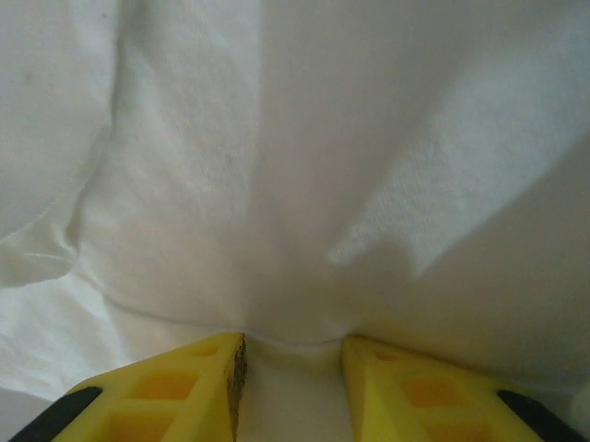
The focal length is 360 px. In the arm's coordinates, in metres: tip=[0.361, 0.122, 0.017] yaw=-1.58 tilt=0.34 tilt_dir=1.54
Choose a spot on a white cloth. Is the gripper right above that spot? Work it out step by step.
White cloth: at (300, 175)
Where the gripper would land: (298, 350)
Gap right in the picture ≈ 0.001 m
Gap up in the picture ≈ 0.048 m
Picture right, in the arm's axes = (cos(yaw), sin(yaw)) = (cos(-1.58), sin(-1.58)) = (-0.009, -1.000)
Picture up, in the arm's axes = (-sin(yaw), cos(yaw)) = (1.000, -0.009)
Move = gap right × picture right + gap up × picture up = 0.001 × (-0.009, -1.000) + 0.048 × (1.000, -0.009) = (0.048, -0.001) m
Goal = tip + move = (0.361, 0.122) + (0.048, -0.001) = (0.409, 0.121) m
Length of the move = √(0.048² + (-0.001)²) = 0.048 m
Lined up (within 0.02 m)? 0.048 ≥ 0.02, so no
